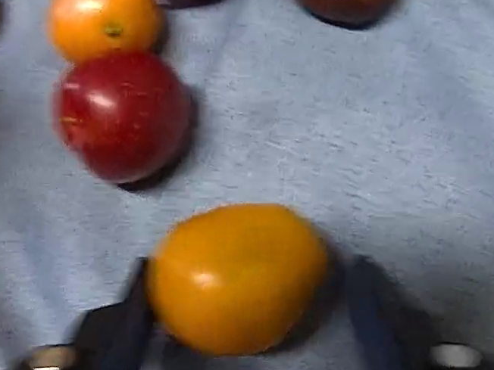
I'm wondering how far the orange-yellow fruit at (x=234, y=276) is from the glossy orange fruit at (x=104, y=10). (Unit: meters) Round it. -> 0.09 meters
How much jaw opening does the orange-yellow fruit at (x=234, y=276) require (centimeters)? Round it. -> 4 centimeters
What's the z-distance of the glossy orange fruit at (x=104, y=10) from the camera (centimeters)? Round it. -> 13 centimeters
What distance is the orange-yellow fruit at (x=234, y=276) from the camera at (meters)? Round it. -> 0.10 meters
